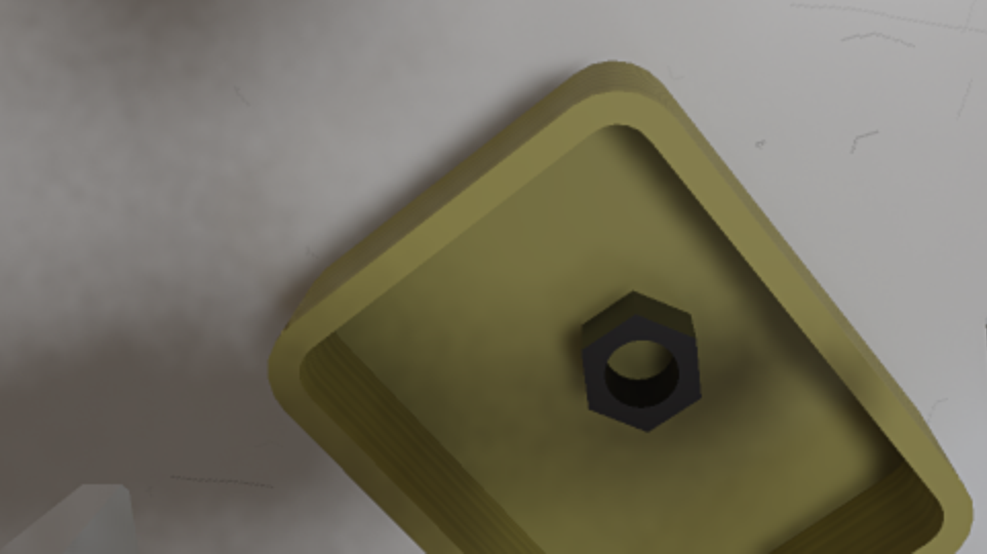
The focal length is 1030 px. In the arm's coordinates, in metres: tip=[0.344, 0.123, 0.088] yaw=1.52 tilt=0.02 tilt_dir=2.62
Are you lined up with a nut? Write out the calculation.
Nut: at (647, 392)
Going straight down, the gripper lands at: (591, 308)
Gap right in the image ≈ 0.010 m
Gap up in the image ≈ -0.014 m
Image right, in the arm's axes = (cos(yaw), sin(yaw)) = (cos(1.52), sin(1.52)) = (0.051, 0.999)
Image up, in the arm's axes = (-sin(yaw), cos(yaw)) = (-0.999, 0.051)
Move = gap right · image right + gap up · image up = 0.010 · (0.051, 0.999) + (-0.014) · (-0.999, 0.051) = (0.014, 0.009) m
New position = tip + move = (0.344, 0.123) + (0.014, 0.009) = (0.358, 0.132) m
Length of the move = √(0.014² + 0.009²) = 0.017 m
Lined up (within 0.02 m)? 0.017 < 0.02, so yes
